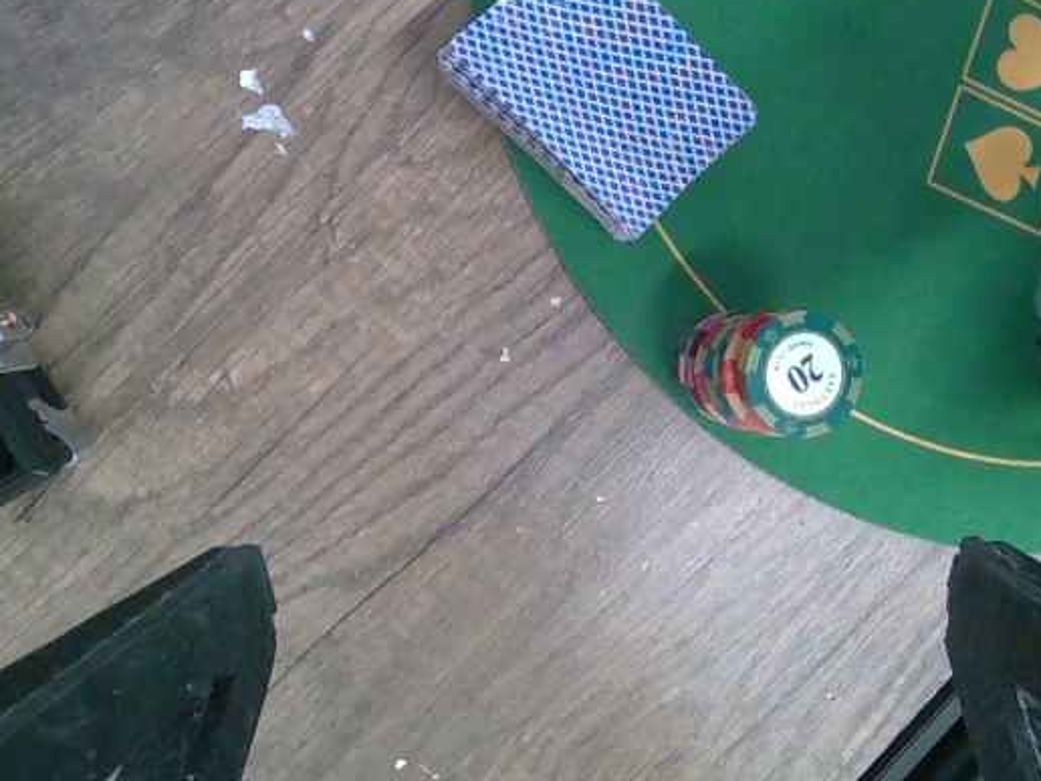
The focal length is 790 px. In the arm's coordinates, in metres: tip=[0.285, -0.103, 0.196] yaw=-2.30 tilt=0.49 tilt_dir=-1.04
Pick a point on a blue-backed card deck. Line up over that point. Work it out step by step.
Blue-backed card deck: pixel (582, 65)
Spot straight below the gripper: (525, 418)
Offset right in the picture: about 0.016 m
Offset up in the picture: about 0.117 m
Picture right, in the arm's axes = (cos(yaw), sin(yaw)) = (cos(-2.30), sin(-2.30)) = (-0.666, -0.746)
Picture up, in the arm's axes = (-sin(yaw), cos(yaw)) = (0.746, -0.666)
Move = offset right * picture right + offset up * picture up = 0.016 * (-0.666, -0.746) + 0.117 * (0.746, -0.666) = (0.077, -0.090) m
New position = tip + move = (0.285, -0.103) + (0.077, -0.090) = (0.362, -0.193) m
Distance to move = sqrt(0.077^2 + (-0.090)^2) = 0.118 m
Lined up to begin with (within 0.02 m)? 0.118 >= 0.02, so no
